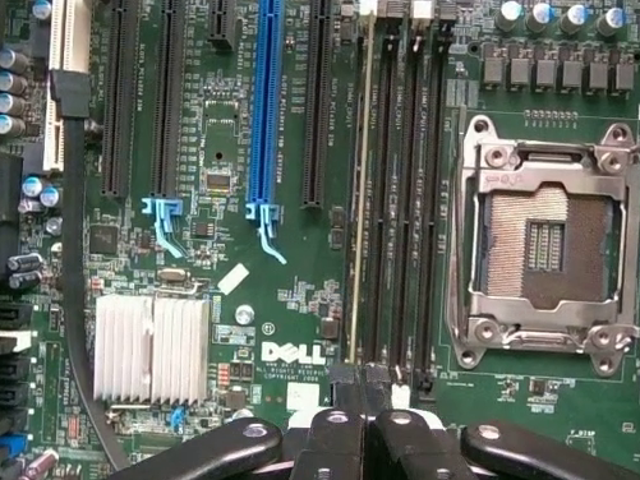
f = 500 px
- How far off is the finned heatsink seen at (x=150, y=347) from whoever took this picture (mm)? Roughly is fine.
- 205 mm
- What's the depth of pixel (x=583, y=354) in this frame (mm)? Roughly is fine.
- 205 mm
- How far is pixel (x=196, y=324) from me, looking through this camera (mm)? Roughly is fine.
- 205 mm
